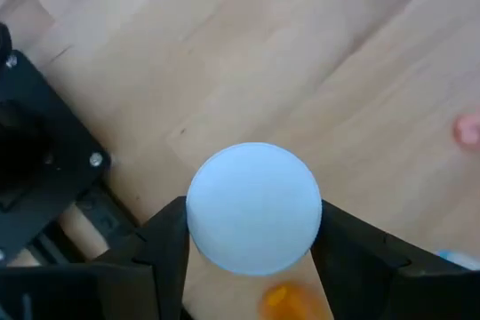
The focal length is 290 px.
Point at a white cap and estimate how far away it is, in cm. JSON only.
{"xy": [253, 203], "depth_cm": 9.4}
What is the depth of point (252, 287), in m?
0.177
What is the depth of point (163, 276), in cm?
7.5
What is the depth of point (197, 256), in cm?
18.2
